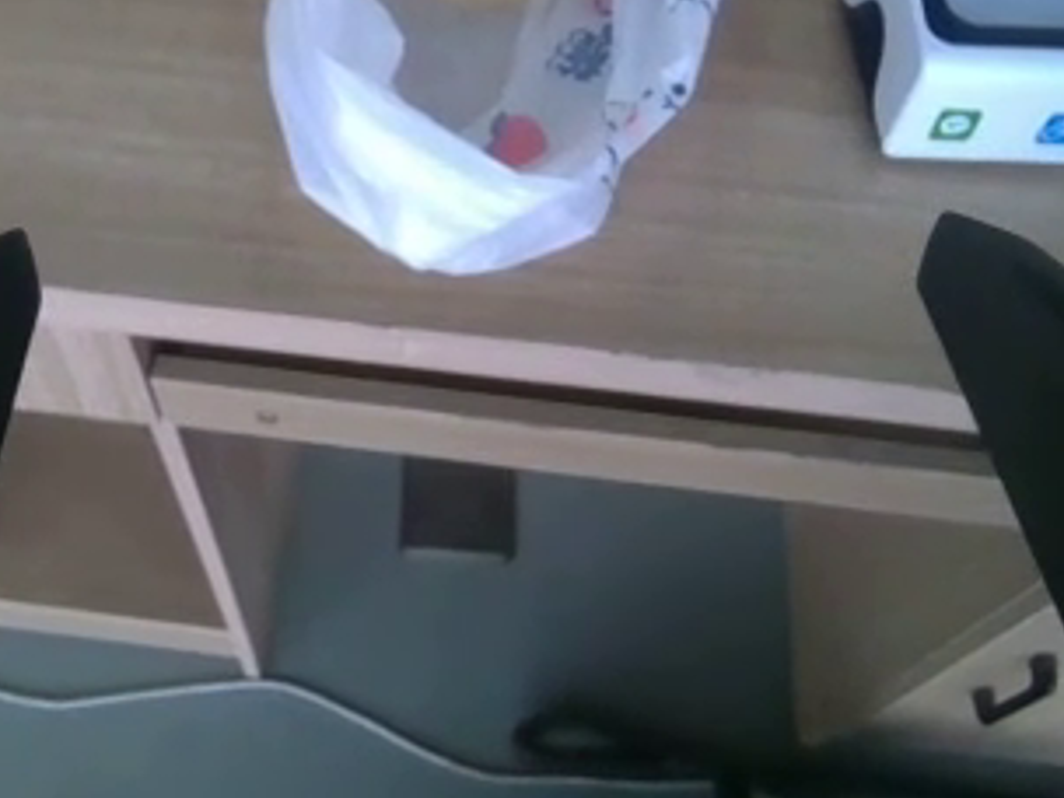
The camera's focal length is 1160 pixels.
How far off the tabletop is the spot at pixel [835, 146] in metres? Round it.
0.00m
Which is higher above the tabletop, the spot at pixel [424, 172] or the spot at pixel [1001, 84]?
the spot at pixel [424, 172]
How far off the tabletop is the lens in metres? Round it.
0.39m
